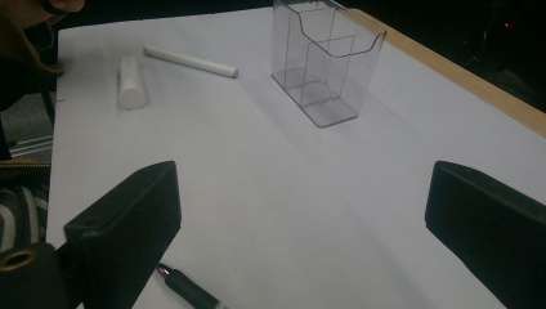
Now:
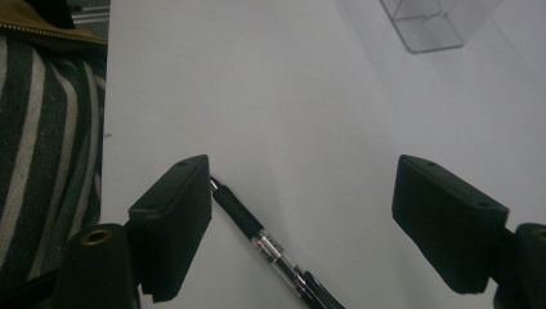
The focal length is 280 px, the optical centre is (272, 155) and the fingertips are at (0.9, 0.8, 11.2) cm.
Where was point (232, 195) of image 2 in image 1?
[184, 277]
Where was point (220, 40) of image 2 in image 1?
[160, 141]
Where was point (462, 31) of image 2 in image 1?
[353, 106]
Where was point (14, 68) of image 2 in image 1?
out of view
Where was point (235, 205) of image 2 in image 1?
[187, 285]
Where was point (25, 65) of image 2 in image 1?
out of view
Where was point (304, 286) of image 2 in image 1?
out of view
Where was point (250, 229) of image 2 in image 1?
[205, 306]
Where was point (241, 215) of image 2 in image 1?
[194, 294]
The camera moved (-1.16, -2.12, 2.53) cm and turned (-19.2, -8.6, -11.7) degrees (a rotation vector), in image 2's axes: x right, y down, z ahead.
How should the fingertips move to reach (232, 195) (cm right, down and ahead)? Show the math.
Match in image 1: (184, 277)
Lens distortion: small
Corrected for the turn = (184, 277) rotated by (19.2, 8.6, 11.7) degrees = (222, 161)
Shift in y = 161 - 195 = -34 px
Pixels from centre = 161 - 155 = 6 px
Depth = (focal length * move down - pixels from centre * move ahead) / shift = (280 * (-2.12) - 6 * 2.53) / (-34) = (-593.6 - 15.18) / (-34) = -608.78 / (-34) = 17.9 cm
Right of the camera = (x - centre x) * depth / focal length = (232 - 272) * 17.9 / 280 = -2.6 cm
Down from the camera = (y - centre y) * depth / focal length = (195 - 155) * 17.9 / 280 = 2.6 cm
Offset = (right, down, depth) - fingertips = (-2.6, 2.6, 17.9) - (0.9, 0.8, 11.2) = (-3.5, 1.8, 6.7) cm
Would the fingertips close on that exact spot? no
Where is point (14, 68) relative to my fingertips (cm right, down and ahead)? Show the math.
Match in image 1: out of view, so can't triangulate
Estimated depth: about 20.7 cm
Right of the camera = (x - centre x) * depth / focal length = (14 - 272) * 20.7 / 280 = -19.1 cm
Down from the camera = (y - centre y) * depth / focal length = (68 - 155) * 20.7 / 280 = -6.4 cm
Offset = (right, down, depth) - fingertips = (-19.1, -6.4, 20.7) - (0.9, 0.8, 11.2) = (-20.0, -7.2, 9.5) cm
Would the fingertips close on that exact spot? no
